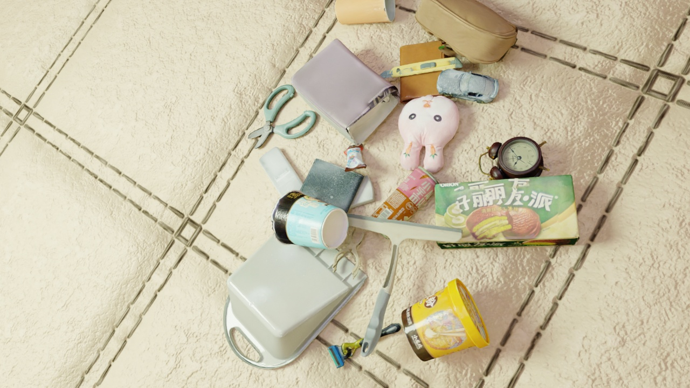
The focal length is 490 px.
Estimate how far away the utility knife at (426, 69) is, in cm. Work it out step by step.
Opposite edges: (380, 73), (460, 61)
True span across the view ≈ 16.7 cm
Apparent span = √((460 - 380)² + (73 - 61)²) = 81 px
Depth = focal length × true span / apparent span = 490 × 16.7 / 81 = 101.0 cm
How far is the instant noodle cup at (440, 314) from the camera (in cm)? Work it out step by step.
Opposite edges: (408, 341), (478, 308)
True span across the view ≈ 13.1 cm
Apparent span = √((478 - 408)² + (341 - 308)²) = 77 px
Depth = focal length × true span / apparent span = 490 × 13.1 / 77 = 83.4 cm
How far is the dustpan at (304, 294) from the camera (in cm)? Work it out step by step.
Opposite edges: (335, 249), (238, 357)
True span across the view ≈ 29.2 cm
Apparent span = √((335 - 238)² + (357 - 249)²) = 145 px
Depth = focal length × true span / apparent span = 490 × 29.2 / 145 = 98.7 cm
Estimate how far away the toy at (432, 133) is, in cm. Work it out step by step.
Opposite edges: (429, 95), (429, 172)
True span across the view ≈ 15.5 cm
Apparent span = 172 - 95 = 77 px
Depth = focal length × true span / apparent span = 490 × 15.5 / 77 = 98.6 cm
